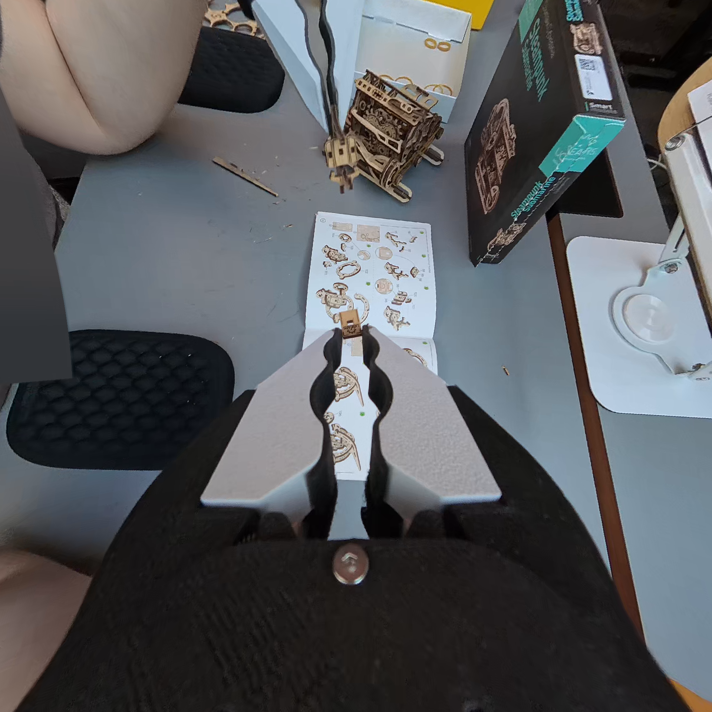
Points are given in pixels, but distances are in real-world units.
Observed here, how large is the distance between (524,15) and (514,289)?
257 millimetres

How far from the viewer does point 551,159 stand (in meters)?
0.231

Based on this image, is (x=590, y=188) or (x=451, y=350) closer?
(x=451, y=350)

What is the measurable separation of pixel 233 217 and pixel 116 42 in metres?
0.159

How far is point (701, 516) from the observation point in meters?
0.306

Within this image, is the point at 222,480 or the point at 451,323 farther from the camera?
the point at 451,323

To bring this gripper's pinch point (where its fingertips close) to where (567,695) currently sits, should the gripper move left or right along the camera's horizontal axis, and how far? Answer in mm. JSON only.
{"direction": "right", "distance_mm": 28}

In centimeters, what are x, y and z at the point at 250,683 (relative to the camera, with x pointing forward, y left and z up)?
(3.9, 1.4, -4.2)

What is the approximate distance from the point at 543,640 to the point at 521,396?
1.060ft

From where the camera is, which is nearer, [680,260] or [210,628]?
[210,628]

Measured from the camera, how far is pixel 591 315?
14.10 inches

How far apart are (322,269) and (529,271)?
0.845 ft

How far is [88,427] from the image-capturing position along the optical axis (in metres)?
0.263

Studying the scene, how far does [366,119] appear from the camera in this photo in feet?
1.119

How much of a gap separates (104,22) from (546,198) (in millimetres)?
409

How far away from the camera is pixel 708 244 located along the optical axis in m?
0.222

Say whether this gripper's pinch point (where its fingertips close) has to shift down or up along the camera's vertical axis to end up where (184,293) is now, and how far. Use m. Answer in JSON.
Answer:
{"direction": "up", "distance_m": 0.055}

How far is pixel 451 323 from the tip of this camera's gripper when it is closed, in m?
0.222

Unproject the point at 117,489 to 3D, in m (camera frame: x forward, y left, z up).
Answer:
(0.267, 0.213, -0.119)

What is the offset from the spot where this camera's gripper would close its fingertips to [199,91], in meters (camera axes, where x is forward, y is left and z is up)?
(0.231, 0.199, 0.327)

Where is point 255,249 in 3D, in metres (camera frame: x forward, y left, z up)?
(0.347, 0.117, 0.124)

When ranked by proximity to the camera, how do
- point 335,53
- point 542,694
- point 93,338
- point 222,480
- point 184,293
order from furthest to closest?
1. point 184,293
2. point 93,338
3. point 335,53
4. point 222,480
5. point 542,694

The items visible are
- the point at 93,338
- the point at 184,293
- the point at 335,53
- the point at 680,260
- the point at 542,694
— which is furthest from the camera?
the point at 680,260

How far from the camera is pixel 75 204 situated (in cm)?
34.2

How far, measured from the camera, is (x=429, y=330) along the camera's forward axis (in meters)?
0.331

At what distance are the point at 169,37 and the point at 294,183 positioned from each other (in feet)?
0.516

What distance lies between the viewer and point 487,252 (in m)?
0.333
